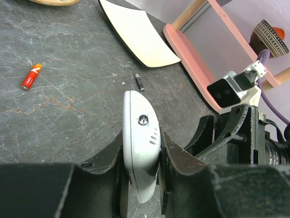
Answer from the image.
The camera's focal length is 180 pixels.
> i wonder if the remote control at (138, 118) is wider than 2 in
Nope.
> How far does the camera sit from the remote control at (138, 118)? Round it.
~4 in.
